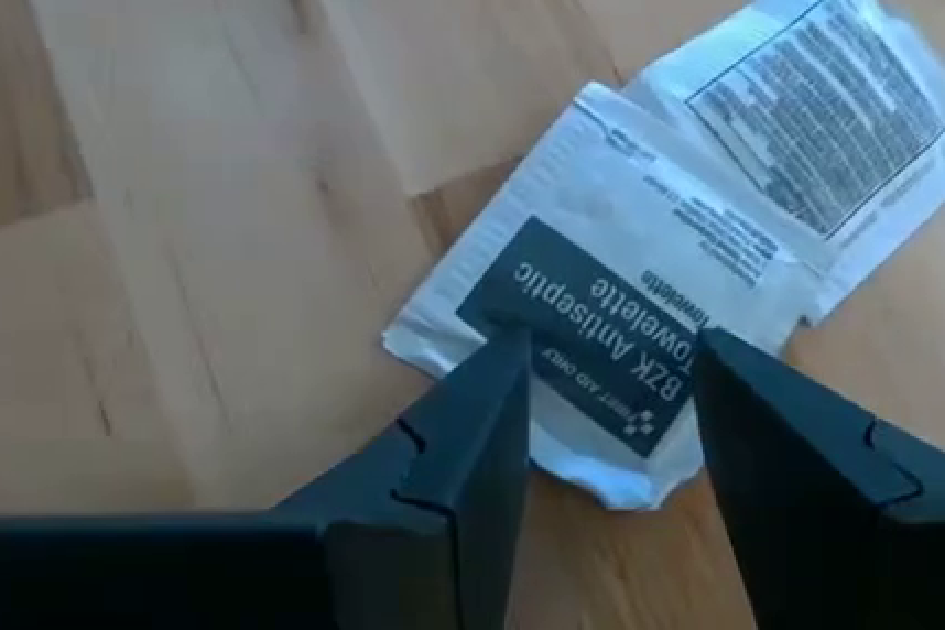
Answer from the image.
Query: Advancing 2.6 centimeters: do the gripper fingertips stop short of the packet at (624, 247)? Write 1 for yes and 0 for no.
Result: 0
Query: Which side of the image should the dark label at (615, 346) move toward to become horizontally centred?
Result: left
Query: Which vertical direction in the frame gets the dark label over to the packet?
Result: up
